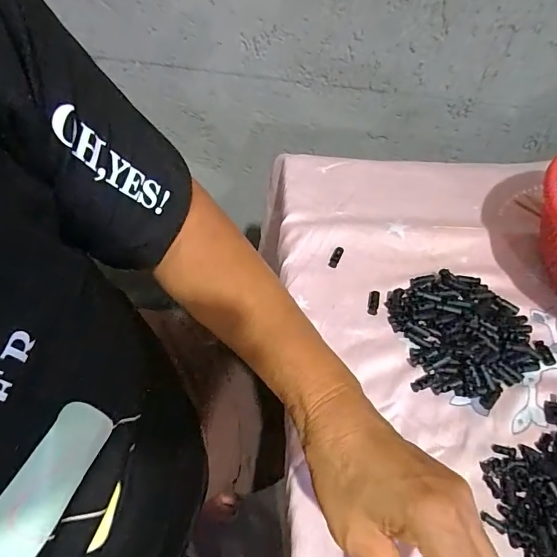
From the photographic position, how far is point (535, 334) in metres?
0.40

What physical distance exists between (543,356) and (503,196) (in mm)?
221

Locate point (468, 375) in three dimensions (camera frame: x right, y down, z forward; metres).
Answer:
(0.170, 0.086, 0.364)

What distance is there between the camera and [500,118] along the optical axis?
784 mm

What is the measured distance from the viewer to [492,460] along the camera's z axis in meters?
0.33

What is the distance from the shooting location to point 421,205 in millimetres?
501

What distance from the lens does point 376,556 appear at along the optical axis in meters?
0.21

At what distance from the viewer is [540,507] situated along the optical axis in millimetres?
302

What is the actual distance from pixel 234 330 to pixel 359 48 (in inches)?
23.39

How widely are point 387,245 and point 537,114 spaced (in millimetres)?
547

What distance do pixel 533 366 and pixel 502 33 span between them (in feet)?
1.83

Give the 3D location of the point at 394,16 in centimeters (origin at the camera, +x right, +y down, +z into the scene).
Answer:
(17.9, -40.4, 65.1)

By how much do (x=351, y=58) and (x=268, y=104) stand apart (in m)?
0.16

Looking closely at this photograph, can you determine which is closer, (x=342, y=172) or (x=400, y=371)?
(x=400, y=371)

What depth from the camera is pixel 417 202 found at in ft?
1.66

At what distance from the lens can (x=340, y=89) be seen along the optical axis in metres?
0.74

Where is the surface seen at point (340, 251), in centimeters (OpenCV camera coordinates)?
(6.7, -2.9, 44.5)

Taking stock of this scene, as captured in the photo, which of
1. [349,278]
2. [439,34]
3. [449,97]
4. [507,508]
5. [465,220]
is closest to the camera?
[507,508]

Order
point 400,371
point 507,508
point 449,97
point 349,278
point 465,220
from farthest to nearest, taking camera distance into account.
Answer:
point 449,97, point 465,220, point 349,278, point 400,371, point 507,508

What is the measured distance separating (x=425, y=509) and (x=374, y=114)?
72.7 cm

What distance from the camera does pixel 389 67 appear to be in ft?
2.34

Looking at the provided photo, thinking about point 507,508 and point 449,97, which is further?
point 449,97

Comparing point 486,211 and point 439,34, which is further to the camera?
point 439,34
